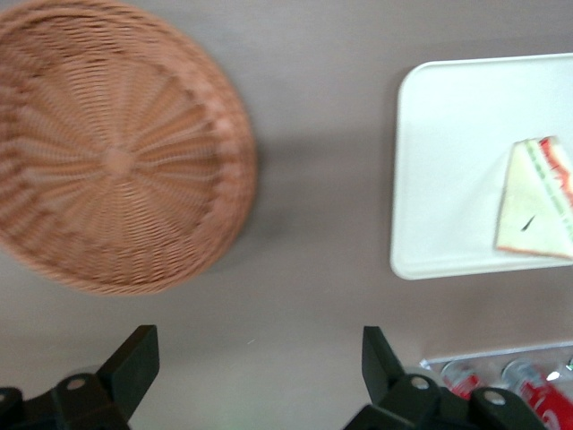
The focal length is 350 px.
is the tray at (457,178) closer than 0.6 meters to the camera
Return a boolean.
true

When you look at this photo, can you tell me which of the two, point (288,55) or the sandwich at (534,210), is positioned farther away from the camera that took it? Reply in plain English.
In this photo, of point (288,55) and the sandwich at (534,210), the more distant one is the sandwich at (534,210).

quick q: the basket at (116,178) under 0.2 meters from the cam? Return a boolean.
false

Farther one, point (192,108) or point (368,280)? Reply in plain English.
From the camera's viewpoint, the farther of point (192,108) and point (368,280) is point (368,280).

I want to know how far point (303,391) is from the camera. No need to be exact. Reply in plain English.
The depth at point (303,391) is 0.54 meters.

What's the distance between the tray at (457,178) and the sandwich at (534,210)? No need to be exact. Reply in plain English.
Going straight from the tray at (457,178) to the sandwich at (534,210) covers 0.12 meters.

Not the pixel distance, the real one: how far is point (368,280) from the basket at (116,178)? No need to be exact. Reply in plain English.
The distance of point (368,280) from the basket at (116,178) is about 0.34 meters.

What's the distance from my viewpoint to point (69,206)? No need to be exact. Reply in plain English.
The depth of point (69,206) is 0.40 meters.

